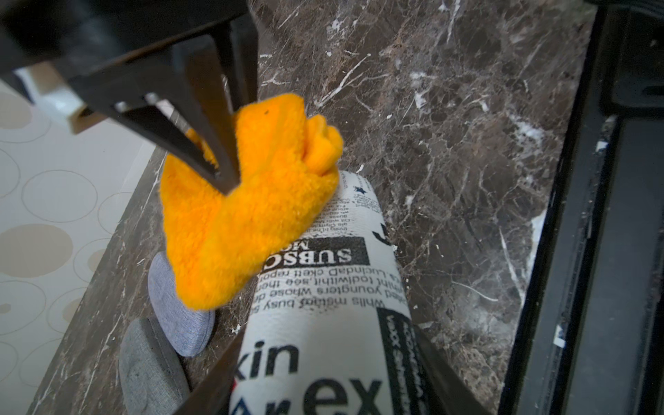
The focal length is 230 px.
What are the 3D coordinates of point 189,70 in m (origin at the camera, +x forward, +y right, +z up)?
(0.079, -0.048, 0.044)

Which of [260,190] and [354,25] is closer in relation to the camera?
[260,190]

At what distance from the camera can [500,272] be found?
0.154 m

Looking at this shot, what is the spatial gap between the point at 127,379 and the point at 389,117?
406 millimetres

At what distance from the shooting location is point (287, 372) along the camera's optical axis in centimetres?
6.2

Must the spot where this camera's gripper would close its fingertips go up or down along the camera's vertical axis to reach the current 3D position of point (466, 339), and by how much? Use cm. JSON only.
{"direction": "down", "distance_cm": 3.1}

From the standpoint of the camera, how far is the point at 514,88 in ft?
0.603

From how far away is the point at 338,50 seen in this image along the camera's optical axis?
1.011 feet

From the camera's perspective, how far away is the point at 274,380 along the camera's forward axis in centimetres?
6.2

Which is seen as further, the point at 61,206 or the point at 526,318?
the point at 61,206

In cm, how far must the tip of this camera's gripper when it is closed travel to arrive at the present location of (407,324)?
3.4

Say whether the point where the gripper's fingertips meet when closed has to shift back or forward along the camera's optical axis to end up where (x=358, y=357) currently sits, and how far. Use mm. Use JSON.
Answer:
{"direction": "back", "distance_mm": 31}

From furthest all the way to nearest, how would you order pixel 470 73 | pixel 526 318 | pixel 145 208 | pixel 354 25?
pixel 145 208 → pixel 354 25 → pixel 470 73 → pixel 526 318

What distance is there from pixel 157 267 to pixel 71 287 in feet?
1.400

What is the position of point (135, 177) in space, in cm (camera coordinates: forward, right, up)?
(57.2, -47.8, 6.8)

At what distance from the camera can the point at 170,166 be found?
0.472ft

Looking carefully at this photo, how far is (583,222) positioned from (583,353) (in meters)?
0.069

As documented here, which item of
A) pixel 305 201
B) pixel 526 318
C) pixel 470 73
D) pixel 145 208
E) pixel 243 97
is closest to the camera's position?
pixel 305 201

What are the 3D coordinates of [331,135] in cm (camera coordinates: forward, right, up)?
(9.6, 0.1, 2.8)

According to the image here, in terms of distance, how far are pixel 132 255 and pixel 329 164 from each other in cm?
52.7

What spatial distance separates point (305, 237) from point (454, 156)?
0.155m

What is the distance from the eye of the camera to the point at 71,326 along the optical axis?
1.619 ft

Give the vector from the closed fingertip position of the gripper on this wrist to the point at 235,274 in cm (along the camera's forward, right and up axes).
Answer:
(2.8, -5.0, 1.7)

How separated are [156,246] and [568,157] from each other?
53.4 centimetres

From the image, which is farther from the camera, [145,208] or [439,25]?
[145,208]

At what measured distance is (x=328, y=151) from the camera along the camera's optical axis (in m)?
0.089

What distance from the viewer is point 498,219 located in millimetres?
164
